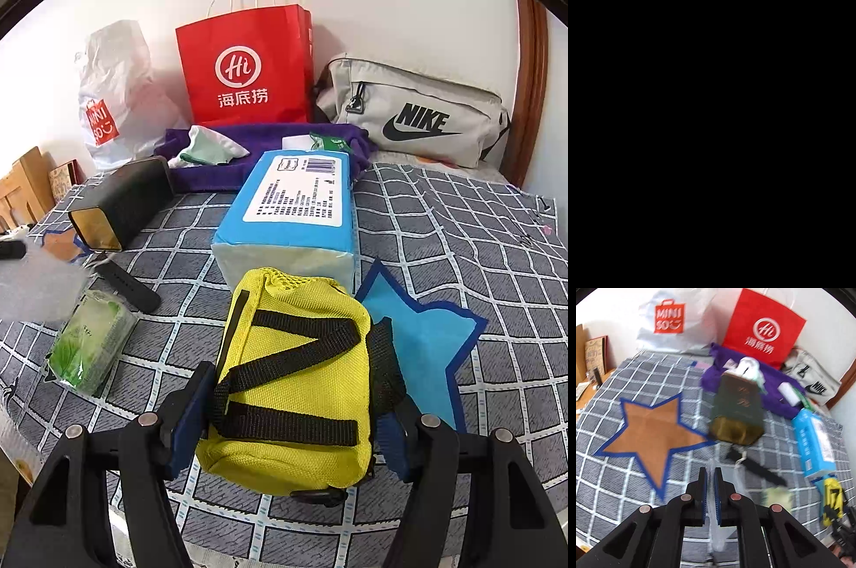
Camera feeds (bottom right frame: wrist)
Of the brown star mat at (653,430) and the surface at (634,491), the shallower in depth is the surface at (634,491).
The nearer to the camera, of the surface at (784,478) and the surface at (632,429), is the surface at (632,429).
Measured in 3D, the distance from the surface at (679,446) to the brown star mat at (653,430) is 52 millimeters.
